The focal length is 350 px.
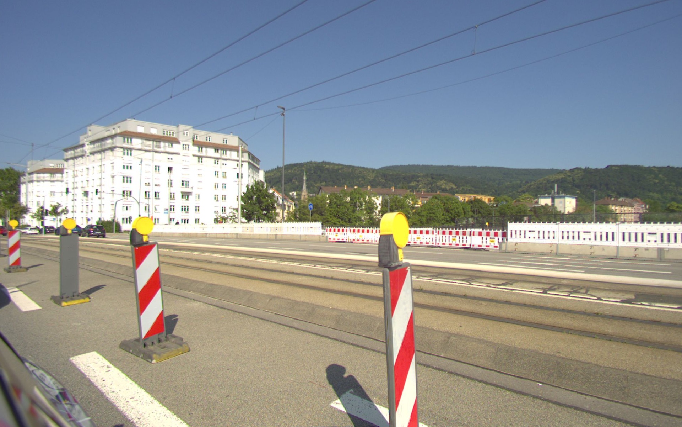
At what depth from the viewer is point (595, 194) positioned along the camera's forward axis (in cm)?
1797

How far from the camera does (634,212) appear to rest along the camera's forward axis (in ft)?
68.4

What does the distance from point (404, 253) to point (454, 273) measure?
8.14 m

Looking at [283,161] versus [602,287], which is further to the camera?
[283,161]

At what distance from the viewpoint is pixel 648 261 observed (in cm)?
1346

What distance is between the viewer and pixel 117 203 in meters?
73.3

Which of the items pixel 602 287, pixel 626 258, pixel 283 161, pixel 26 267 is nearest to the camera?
pixel 602 287

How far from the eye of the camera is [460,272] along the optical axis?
876cm

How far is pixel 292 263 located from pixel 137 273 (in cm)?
401

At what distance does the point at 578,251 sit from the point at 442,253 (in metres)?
5.74

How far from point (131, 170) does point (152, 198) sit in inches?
271

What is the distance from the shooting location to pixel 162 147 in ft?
259

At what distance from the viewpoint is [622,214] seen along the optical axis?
21224 millimetres

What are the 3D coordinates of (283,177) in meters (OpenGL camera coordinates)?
(-5.03, 3.24, -34.37)

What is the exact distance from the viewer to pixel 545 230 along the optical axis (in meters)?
16.5

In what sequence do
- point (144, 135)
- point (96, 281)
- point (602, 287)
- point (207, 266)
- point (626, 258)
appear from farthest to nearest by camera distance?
point (144, 135)
point (626, 258)
point (207, 266)
point (96, 281)
point (602, 287)

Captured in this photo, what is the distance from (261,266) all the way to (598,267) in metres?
10.5

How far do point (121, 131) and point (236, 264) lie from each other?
84.0 meters

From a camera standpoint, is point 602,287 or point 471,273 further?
point 471,273

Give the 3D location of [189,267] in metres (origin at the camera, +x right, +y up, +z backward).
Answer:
(-3.99, -1.46, -9.64)

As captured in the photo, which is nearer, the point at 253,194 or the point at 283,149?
the point at 283,149

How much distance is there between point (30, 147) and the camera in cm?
2598

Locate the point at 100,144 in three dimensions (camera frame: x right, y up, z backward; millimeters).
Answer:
(-52326, 14596, -78756)
